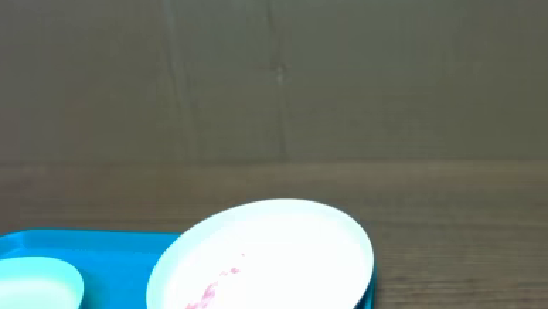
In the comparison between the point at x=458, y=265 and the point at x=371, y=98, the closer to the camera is the point at x=458, y=265.
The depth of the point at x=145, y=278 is 43.8 centimeters.
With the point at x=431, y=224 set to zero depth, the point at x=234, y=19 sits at 16.0 centimeters.
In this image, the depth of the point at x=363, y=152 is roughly 62.6 centimeters.
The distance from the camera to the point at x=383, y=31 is 56.4 centimeters.
